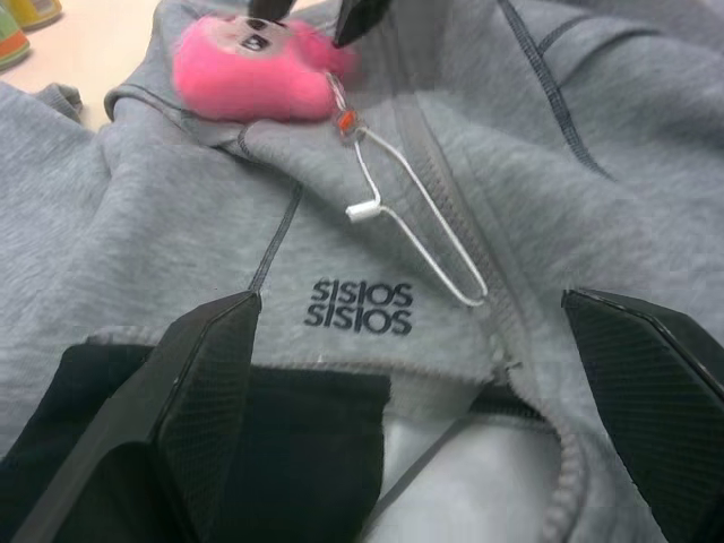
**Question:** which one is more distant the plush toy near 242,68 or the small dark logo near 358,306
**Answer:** the plush toy

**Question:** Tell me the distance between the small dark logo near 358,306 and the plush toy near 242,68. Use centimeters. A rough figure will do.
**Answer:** 12 centimeters

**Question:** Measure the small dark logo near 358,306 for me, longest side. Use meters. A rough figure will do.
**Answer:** 0.03 meters

